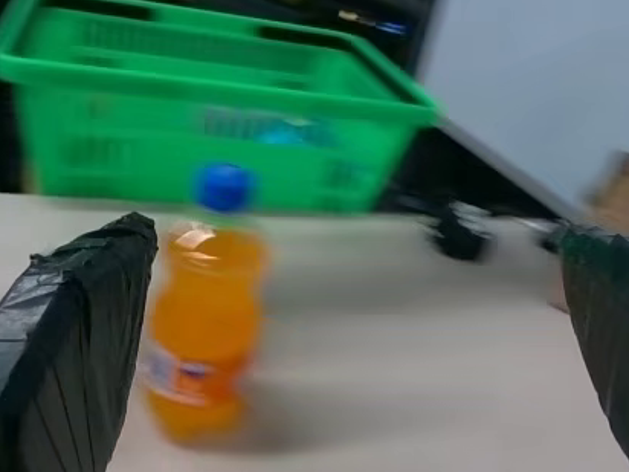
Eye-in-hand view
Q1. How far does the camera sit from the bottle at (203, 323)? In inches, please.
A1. 11.3 in

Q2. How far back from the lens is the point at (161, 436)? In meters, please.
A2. 0.325 m

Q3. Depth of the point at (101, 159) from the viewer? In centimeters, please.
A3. 51.2 cm

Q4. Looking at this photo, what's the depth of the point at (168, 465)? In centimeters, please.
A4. 31.3 cm

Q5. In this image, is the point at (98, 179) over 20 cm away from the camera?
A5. yes

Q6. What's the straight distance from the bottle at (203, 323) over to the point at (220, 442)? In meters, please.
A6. 0.081 m

